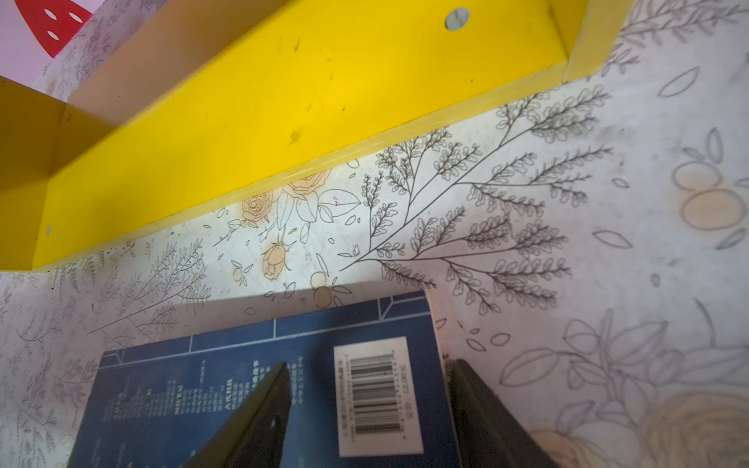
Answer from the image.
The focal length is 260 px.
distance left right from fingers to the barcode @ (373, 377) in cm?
Right by 0.2 centimeters.
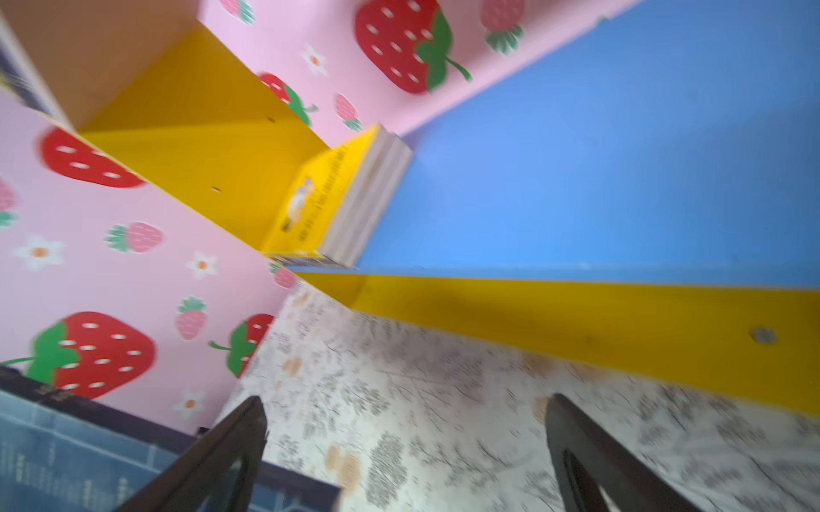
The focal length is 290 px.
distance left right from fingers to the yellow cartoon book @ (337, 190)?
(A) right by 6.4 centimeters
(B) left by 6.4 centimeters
(B) left by 6.4 centimeters
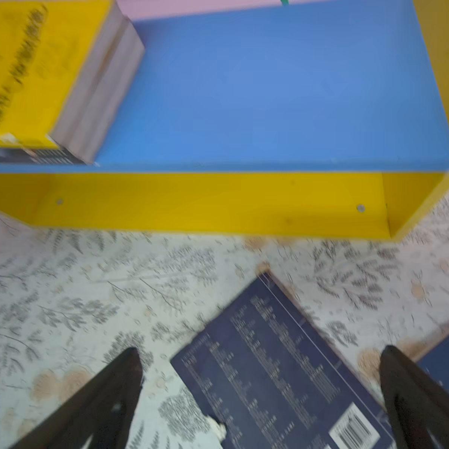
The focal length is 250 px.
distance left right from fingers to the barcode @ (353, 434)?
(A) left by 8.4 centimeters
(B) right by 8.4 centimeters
(B) right by 8.4 centimeters
